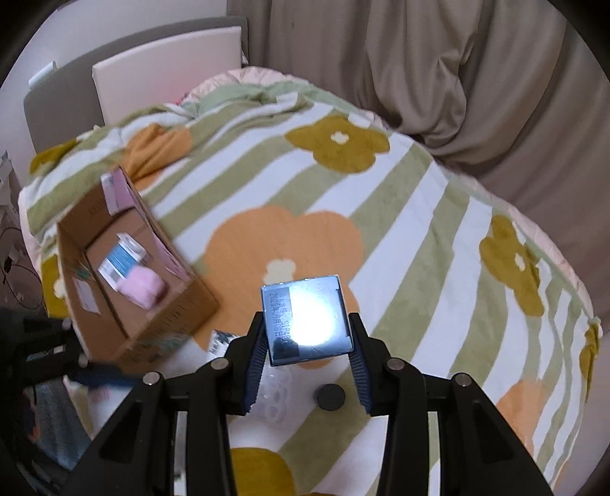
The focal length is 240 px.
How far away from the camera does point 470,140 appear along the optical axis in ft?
1.620

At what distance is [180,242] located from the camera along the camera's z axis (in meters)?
0.357

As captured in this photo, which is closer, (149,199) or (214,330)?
(214,330)

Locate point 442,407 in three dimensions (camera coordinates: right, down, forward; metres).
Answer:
(0.048, 0.051, 0.060)

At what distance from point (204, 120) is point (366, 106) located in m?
0.621

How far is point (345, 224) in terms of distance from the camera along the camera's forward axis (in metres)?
0.398

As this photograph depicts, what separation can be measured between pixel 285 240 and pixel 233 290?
11.2cm

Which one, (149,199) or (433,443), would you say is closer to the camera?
(433,443)

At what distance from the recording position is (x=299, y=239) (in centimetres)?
37.4

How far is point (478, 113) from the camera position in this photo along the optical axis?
43.2 cm

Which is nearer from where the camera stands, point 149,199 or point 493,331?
point 493,331

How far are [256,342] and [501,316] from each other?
0.403m

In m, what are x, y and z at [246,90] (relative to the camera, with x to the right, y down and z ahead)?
(-0.188, -0.545, 0.590)

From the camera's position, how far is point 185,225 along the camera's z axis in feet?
1.241

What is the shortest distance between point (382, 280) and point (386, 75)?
688mm

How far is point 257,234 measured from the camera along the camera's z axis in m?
0.375

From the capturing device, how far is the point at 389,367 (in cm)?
7.2

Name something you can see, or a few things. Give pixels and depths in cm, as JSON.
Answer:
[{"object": "cardboard box", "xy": [174, 323], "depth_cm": 23.1}, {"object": "small box", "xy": [307, 319], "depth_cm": 9.9}, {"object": "blanket", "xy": [381, 214], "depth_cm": 42.6}, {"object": "small round cap", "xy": [330, 397], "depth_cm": 24.2}]
